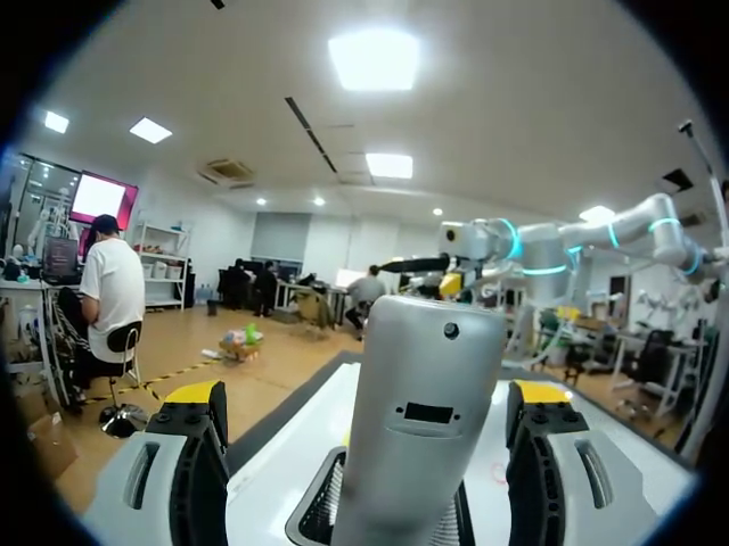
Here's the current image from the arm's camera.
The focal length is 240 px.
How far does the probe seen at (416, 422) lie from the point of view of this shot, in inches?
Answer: Somewhere near 2.7 inches.
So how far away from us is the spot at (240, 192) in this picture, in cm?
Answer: Roughly 422.6 centimetres.
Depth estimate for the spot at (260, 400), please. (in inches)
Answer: Somewhere near 60.9 inches.
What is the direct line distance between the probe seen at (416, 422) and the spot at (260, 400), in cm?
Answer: approx 191.6 centimetres
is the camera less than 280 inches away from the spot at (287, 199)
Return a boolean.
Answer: true
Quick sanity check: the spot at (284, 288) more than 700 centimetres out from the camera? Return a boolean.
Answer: false
